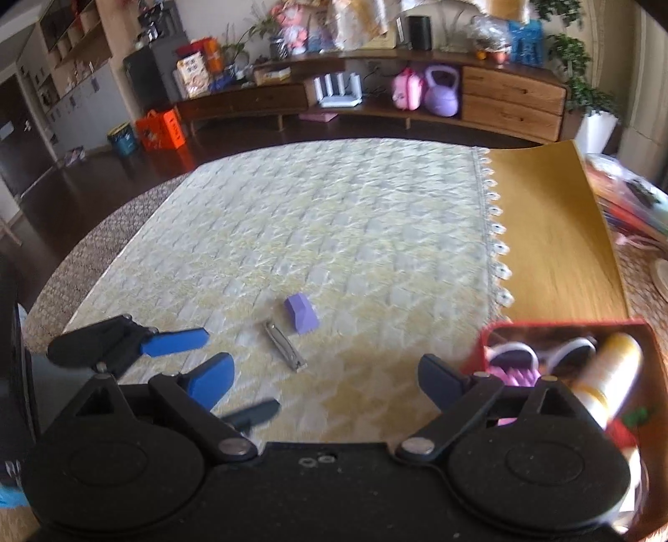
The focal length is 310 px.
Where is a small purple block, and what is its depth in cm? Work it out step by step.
Position in the image: (304, 320)
Edges: (293, 294), (309, 331)
Size in the image = √((309 − 293)² + (331 − 294)²) = 40 px
Real size ≈ 3.8 cm
Distance = focal length × real size / size in the image = 310 × 3.8 / 40 = 29.4 cm
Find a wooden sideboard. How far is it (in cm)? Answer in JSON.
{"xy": [516, 100], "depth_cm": 105.6}
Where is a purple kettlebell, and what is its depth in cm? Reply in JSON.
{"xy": [441, 100], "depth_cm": 125.3}
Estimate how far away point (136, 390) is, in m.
0.076
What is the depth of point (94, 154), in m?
2.800
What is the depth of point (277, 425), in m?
0.230
